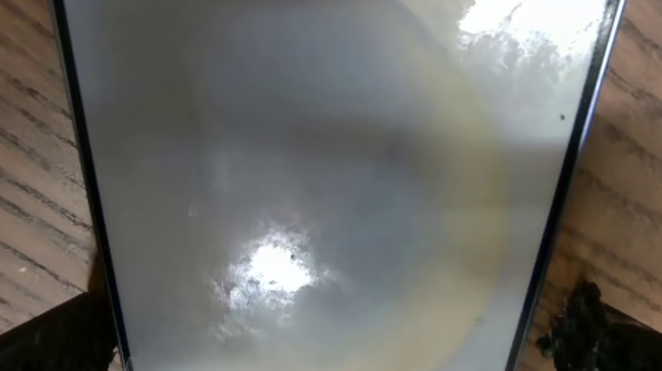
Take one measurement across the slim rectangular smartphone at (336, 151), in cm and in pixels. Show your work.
True size ≈ 8.4 cm
Opposite edges: (79, 151), (577, 151)
Size in the image = 577 - 79 = 498 px
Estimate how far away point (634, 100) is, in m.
0.077
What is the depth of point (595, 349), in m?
0.087
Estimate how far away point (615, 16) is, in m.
0.071
